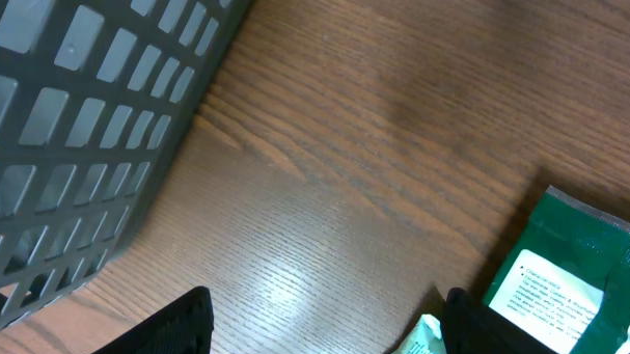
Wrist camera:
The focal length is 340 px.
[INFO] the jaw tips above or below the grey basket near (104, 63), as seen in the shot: below
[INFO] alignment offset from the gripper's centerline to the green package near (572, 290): right by 15.5 centimetres and down by 7.7 centimetres
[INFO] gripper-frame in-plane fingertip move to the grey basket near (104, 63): left by 10.2 centimetres and up by 5.5 centimetres
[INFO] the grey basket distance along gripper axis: 9.4 centimetres
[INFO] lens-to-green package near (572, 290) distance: 20.7 centimetres
